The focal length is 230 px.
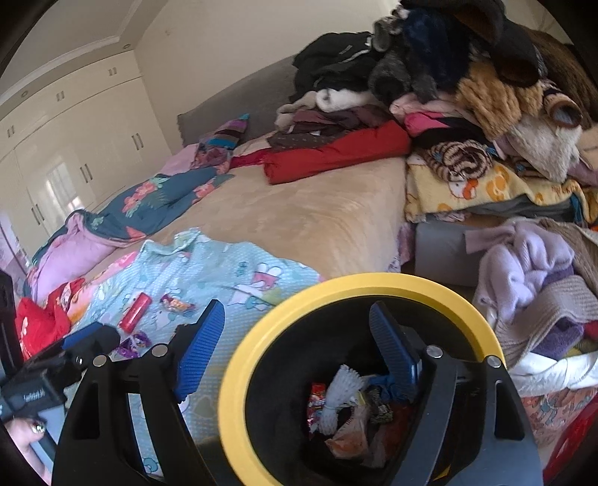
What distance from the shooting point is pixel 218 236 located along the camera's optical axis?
0.587m

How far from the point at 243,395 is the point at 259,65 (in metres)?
1.992

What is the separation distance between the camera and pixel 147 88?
205.7cm

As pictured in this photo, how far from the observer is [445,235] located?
0.598m

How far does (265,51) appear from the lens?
1.283 meters

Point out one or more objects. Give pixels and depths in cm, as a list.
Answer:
- yellow-rimmed black round bin [239, 374]: 20.6 cm

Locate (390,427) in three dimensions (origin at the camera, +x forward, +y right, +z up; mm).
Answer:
(252, 145, -284)

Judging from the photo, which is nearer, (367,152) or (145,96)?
(367,152)

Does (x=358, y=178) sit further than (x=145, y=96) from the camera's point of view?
No

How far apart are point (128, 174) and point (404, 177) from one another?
2.989 metres

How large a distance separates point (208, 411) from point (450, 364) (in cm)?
27.0

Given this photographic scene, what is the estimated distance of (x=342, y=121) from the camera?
75.0cm

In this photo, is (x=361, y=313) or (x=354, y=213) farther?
(x=354, y=213)

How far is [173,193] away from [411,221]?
0.995 meters

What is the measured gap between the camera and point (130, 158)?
2.189 m

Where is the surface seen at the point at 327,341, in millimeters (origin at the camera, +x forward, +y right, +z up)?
(299, 42, -134)

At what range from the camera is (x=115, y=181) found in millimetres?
2070

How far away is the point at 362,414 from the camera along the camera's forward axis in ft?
0.979
